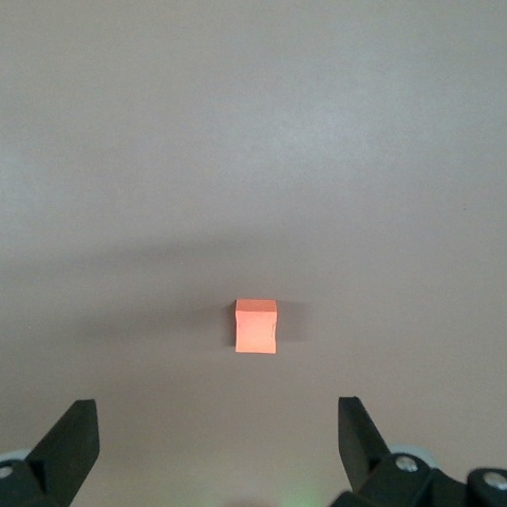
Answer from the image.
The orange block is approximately 5.5 cm in width.
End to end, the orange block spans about 7.7 cm.
